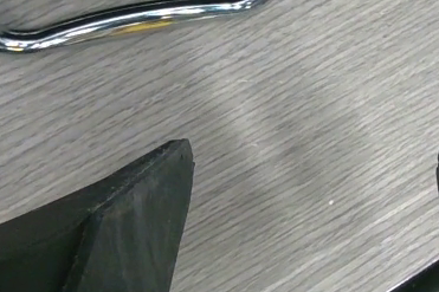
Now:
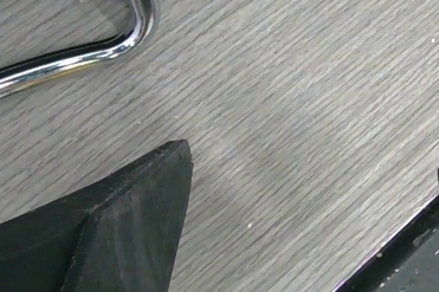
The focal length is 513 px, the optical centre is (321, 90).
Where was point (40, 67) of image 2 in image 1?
[163, 10]
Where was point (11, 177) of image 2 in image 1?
[119, 111]
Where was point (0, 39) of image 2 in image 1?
out of view
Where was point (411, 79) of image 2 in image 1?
out of view
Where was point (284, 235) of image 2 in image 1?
[362, 219]
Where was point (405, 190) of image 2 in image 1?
out of view
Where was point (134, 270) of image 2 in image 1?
on the gripper
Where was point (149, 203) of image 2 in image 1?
on the gripper
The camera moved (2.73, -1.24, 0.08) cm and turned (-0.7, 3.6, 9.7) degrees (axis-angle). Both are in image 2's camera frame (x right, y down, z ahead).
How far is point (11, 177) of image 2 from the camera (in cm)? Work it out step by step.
Same point in image 1: (119, 111)
Lens distortion: small
Without the rotation = (119, 111) rotated by (0.7, -3.6, -9.7) degrees = (87, 143)
Shift in x = 87 − 11 = 76 px
Pixels from centre = 87 − 321 = -234 px
Depth = (focal length × move right − pixels from centre × move ahead) / shift = (513 × 2.73 − (-234) × 0.08) / 76 = (1400.49 − (-18.72)) / 76 = 1419.21 / 76 = 18.7 cm
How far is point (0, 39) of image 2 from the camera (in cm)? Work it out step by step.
Same point in image 1: out of view, so can't triangulate
Estimated depth ≈ 18.2 cm
